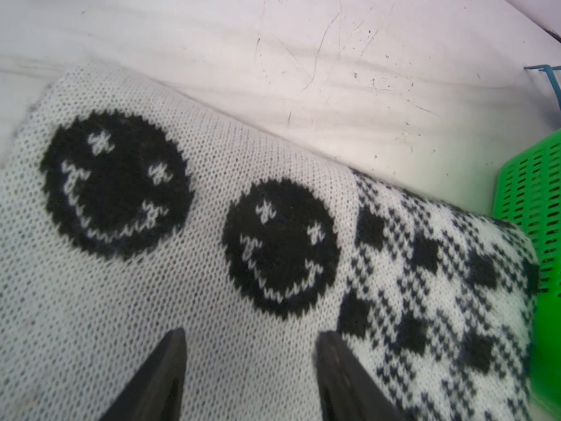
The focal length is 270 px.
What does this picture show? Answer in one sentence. A white knitted item with black smiley faces and a black-and-white checked section lies on a pale surface beside a green plastic container, with two dark gripper fingers at the bottom edge.
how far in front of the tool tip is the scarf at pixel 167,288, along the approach about 1.1 inches
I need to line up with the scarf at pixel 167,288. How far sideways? left by 1.6 inches
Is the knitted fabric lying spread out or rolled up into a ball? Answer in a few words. Lying spread out
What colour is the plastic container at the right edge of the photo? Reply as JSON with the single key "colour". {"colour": "green"}
